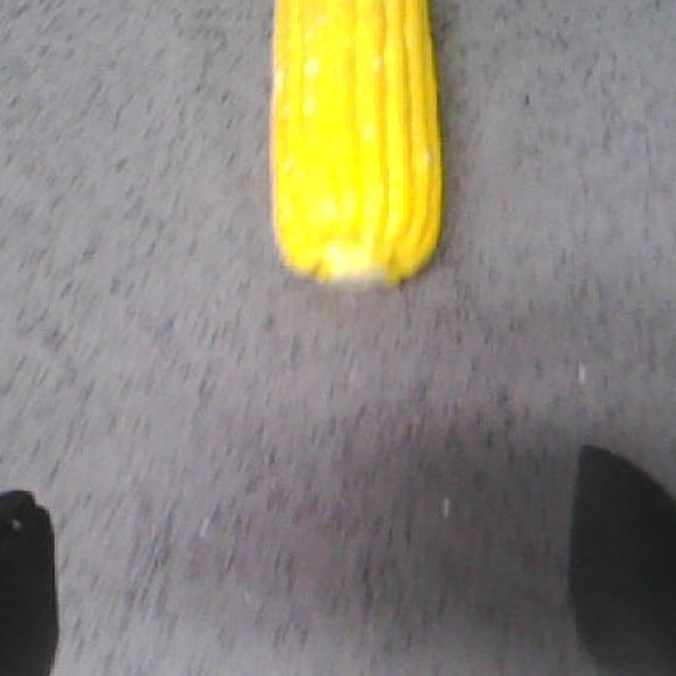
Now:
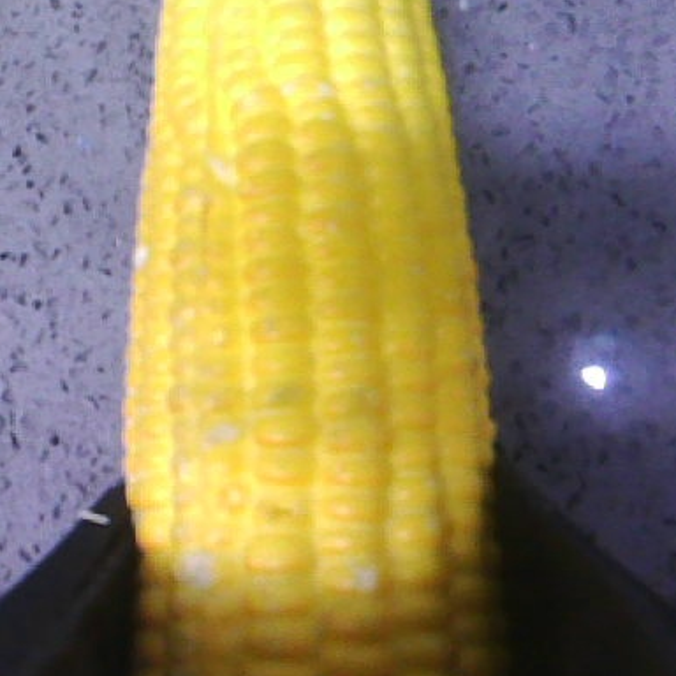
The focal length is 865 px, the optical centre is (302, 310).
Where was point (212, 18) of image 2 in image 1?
out of view
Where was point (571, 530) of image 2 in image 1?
on the gripper
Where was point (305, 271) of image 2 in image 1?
out of view
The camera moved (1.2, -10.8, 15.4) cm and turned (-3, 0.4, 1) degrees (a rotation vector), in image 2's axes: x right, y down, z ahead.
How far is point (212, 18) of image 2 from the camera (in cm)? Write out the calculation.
Match in image 1: out of view, so can't triangulate
Depth ≈ 11.6 cm
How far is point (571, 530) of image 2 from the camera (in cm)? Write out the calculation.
Match in image 1: it moves with the camera, so can't triangulate
Depth ≈ 9.7 cm
